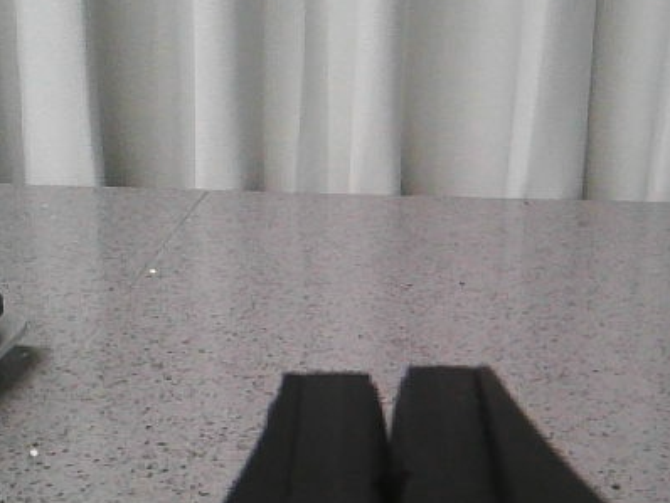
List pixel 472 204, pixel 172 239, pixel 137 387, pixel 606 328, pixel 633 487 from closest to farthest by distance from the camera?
pixel 633 487 < pixel 137 387 < pixel 606 328 < pixel 172 239 < pixel 472 204

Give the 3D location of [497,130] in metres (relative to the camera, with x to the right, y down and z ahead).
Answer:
(0.146, -0.109, 0.735)

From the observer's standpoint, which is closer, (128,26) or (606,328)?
(606,328)

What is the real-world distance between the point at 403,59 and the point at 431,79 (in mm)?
38

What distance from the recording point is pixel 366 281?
52.2 cm

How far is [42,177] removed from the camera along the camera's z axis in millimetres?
741

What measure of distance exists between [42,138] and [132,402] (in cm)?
42.7

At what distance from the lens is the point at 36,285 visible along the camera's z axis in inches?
19.93

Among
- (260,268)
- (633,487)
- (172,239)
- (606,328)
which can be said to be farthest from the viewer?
(172,239)

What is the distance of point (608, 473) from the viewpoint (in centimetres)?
32.8

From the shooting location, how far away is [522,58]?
701mm

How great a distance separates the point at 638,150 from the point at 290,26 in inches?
13.13

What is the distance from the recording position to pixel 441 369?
10.7 centimetres

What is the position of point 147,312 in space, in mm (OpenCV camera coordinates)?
(-105, 33, 471)

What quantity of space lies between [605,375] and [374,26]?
1.310 feet

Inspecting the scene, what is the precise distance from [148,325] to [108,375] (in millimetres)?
58

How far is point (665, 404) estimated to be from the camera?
381mm

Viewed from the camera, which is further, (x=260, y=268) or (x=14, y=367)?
(x=260, y=268)

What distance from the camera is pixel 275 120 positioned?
74.3 cm

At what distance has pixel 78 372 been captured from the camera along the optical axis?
403 mm

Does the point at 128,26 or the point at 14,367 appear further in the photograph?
the point at 128,26

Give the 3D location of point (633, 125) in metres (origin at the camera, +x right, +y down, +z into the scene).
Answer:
(0.271, -0.114, 0.739)

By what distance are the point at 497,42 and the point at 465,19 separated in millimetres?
35
